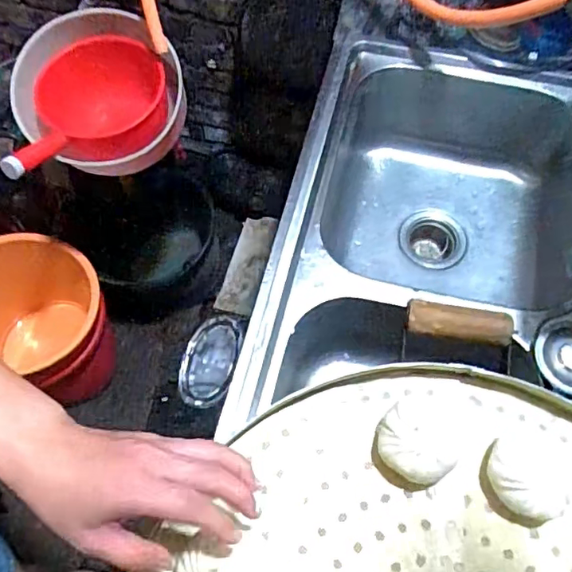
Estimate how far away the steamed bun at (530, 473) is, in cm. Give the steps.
Opposite edges: (526, 437), (526, 521)
True span ≈ 6.9 cm
Span in pixels = 521 − 437 = 84 px
Focal length ≈ 540 px
Distance = focal length × true span ÷ span in pixels = 540 × 6.9 ÷ 84 = 44.4 cm
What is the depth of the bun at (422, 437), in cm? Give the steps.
Opposite edges: (417, 397), (417, 487)
True span ≈ 7.5 cm
Span in pixels = 487 − 397 = 90 px
Distance = focal length × true span ÷ span in pixels = 540 × 7.5 ÷ 90 = 45.0 cm
